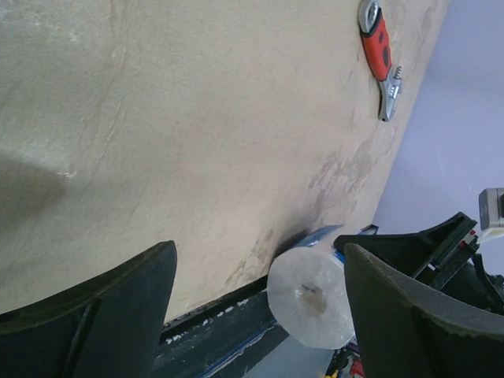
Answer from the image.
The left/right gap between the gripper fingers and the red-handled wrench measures 106 mm right.
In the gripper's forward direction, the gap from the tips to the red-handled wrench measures 290 mm.
